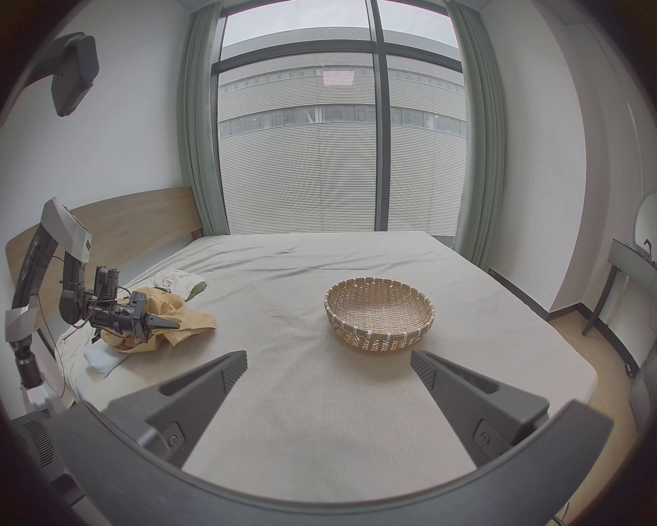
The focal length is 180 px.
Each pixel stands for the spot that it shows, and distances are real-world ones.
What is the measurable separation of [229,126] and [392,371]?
194.7cm

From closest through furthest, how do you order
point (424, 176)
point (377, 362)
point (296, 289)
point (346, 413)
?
1. point (346, 413)
2. point (377, 362)
3. point (296, 289)
4. point (424, 176)

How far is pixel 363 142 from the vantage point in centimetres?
125.4

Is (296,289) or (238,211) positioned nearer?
(296,289)

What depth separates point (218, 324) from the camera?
0.466 meters

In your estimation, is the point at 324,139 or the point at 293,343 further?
the point at 324,139

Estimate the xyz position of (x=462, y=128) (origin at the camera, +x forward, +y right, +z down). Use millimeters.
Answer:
(1021, 1120, -1113)

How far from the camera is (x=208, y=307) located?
1.780ft

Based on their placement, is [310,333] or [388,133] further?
[388,133]

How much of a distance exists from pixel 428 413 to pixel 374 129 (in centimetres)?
167.6

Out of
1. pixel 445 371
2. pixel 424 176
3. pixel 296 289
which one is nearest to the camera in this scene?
pixel 445 371

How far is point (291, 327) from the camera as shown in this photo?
46.1 centimetres

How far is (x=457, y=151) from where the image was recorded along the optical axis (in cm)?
111.2

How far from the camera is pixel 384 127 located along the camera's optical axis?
109.0cm

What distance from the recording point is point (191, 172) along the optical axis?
117.7 centimetres

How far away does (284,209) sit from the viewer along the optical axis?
1.467 m

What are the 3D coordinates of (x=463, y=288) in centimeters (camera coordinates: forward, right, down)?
(57.5, 52.3, 9.6)

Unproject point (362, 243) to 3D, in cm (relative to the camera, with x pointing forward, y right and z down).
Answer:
(109.5, 21.8, -12.5)

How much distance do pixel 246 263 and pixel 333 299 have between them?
580 millimetres

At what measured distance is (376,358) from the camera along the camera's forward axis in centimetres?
35.0

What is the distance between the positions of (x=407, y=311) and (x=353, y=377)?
25.7cm

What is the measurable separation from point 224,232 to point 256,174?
0.585 meters

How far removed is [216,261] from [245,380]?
775 mm
